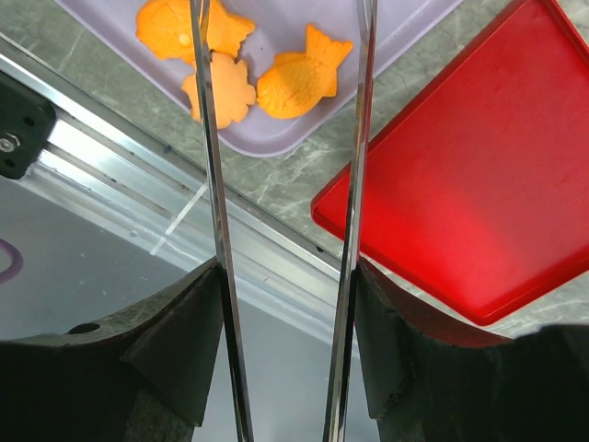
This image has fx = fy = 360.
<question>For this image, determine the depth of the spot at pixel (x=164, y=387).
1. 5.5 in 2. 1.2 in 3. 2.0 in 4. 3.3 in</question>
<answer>4</answer>
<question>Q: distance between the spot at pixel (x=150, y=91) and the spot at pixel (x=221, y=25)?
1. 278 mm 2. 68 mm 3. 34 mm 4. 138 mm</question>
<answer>2</answer>
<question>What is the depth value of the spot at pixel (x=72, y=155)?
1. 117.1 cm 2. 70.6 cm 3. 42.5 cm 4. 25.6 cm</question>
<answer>4</answer>
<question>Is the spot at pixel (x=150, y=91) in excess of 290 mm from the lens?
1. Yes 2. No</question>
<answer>2</answer>
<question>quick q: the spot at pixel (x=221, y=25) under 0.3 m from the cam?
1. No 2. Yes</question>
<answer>2</answer>
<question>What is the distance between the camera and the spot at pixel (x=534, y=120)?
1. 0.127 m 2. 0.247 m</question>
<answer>2</answer>
